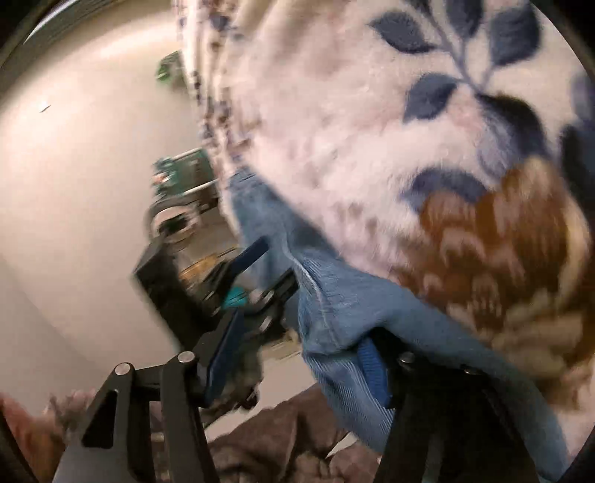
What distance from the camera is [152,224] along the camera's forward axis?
5.174ft

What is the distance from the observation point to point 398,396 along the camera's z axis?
6.4 cm
